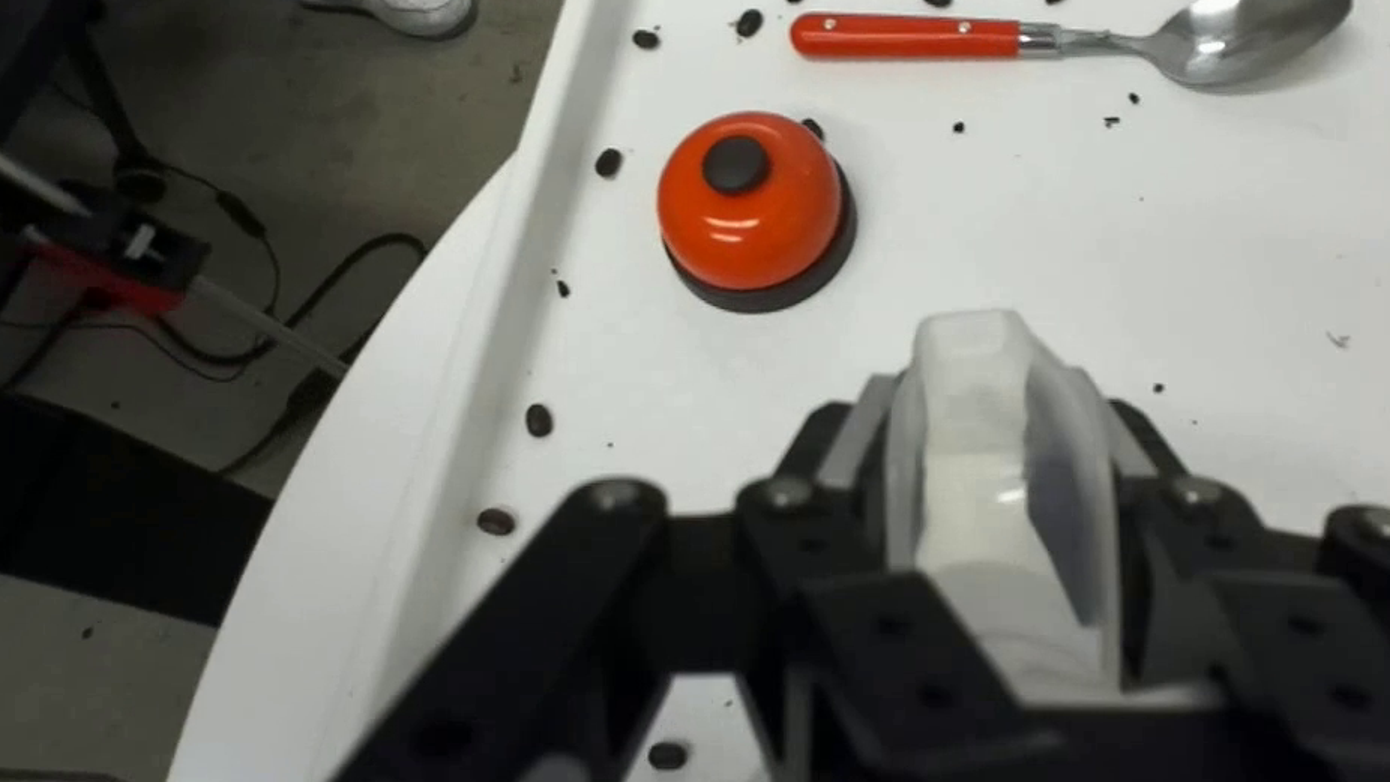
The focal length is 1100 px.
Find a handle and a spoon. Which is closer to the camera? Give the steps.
Handle: pixel (829, 35), depth ≈ 41.0 cm
Spoon: pixel (1249, 27), depth ≈ 36.8 cm
Compare the depths: 36.8 < 41.0
Closer to the camera: spoon
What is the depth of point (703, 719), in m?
0.333
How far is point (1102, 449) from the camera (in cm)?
14.4
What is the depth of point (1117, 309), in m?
0.356
